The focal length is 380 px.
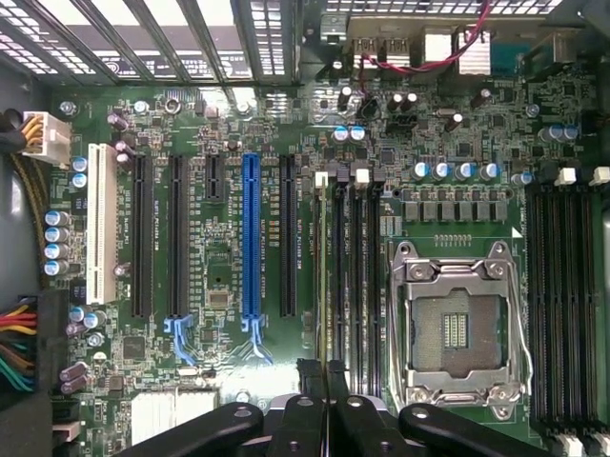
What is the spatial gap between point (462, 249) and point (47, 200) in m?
0.24

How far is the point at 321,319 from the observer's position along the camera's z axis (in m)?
0.21

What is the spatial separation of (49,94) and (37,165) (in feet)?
0.15

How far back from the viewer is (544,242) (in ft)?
0.73

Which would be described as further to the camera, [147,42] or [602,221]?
[602,221]

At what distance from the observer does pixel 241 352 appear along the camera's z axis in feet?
0.71

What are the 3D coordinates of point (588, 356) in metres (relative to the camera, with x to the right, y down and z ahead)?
(0.168, 0.073, 0.220)

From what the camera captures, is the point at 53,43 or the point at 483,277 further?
the point at 483,277

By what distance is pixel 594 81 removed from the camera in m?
0.23

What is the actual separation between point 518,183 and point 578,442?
14.8 centimetres

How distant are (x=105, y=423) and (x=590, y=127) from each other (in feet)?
1.11

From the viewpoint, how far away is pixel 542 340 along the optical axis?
0.723ft

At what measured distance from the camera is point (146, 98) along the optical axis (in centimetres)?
22.0

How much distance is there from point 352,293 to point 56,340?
0.539ft

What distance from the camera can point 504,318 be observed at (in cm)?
22.0

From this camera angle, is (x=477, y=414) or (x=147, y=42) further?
(x=477, y=414)

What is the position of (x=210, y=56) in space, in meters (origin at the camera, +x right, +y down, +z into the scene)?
(-0.048, -0.090, 0.189)

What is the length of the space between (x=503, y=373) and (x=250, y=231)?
0.17 metres

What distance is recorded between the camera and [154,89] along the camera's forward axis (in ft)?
0.72

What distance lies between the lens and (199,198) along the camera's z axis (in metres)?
0.22

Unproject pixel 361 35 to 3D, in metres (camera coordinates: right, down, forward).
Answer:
(0.031, -0.108, 0.203)
